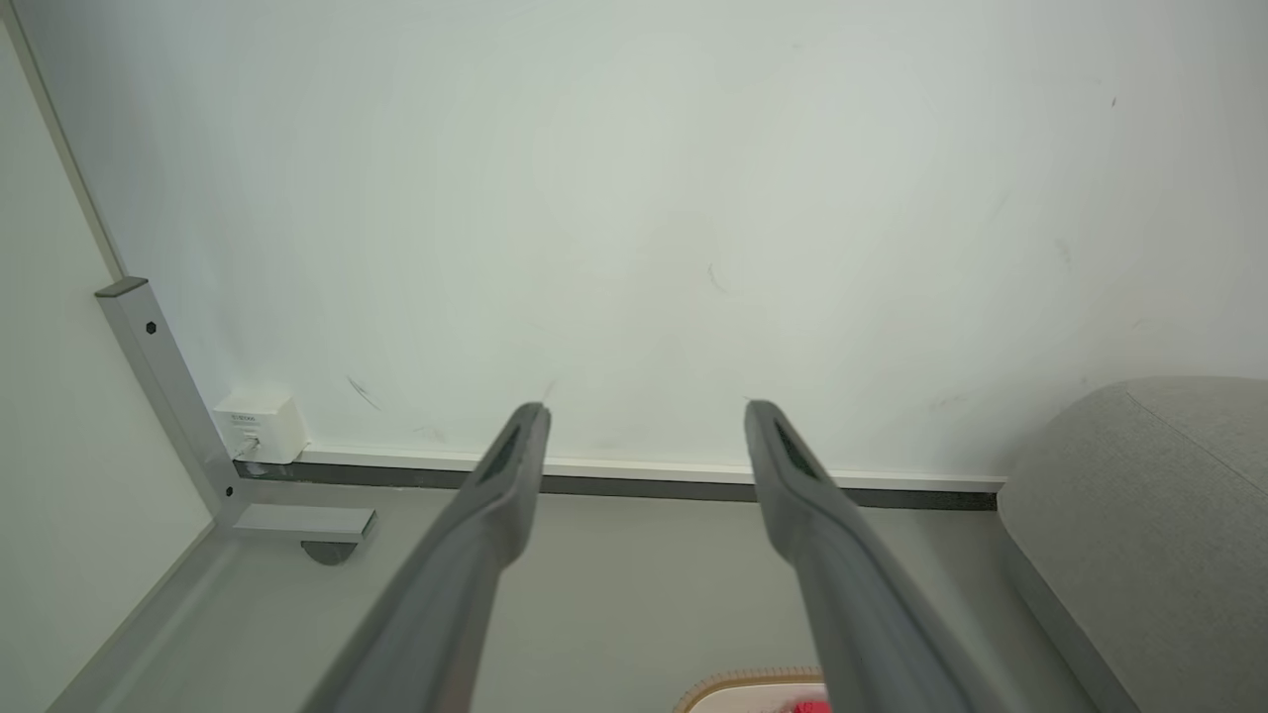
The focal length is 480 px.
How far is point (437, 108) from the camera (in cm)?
49.6
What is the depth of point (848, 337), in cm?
63.1
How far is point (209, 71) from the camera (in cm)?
47.5
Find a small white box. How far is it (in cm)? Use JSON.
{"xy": [258, 414], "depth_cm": 63.8}
